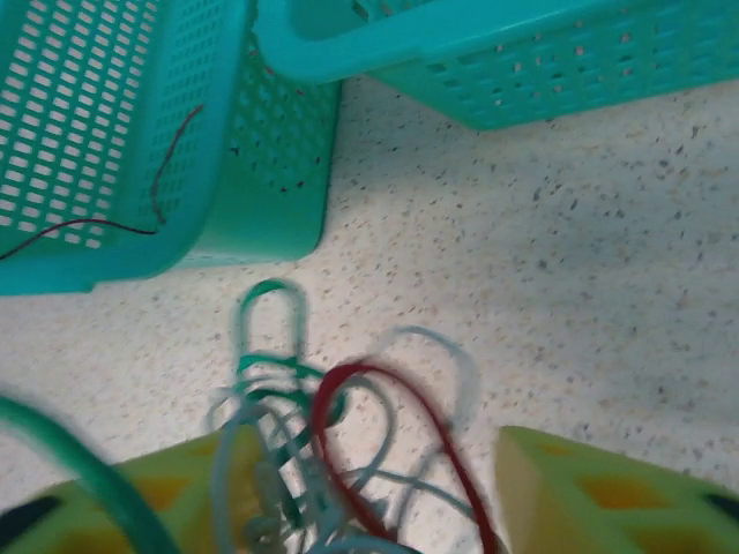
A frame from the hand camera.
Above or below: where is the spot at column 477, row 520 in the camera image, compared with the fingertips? In the camera image, the spot at column 477, row 520 is below the fingertips.
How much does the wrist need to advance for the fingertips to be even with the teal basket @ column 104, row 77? 31.1 centimeters.
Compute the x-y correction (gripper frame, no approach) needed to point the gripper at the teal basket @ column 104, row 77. Move 20.9 centimeters left and 6.1 centimeters up.
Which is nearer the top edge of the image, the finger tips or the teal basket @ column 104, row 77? The teal basket @ column 104, row 77 is closer to the top edge than the finger tips.
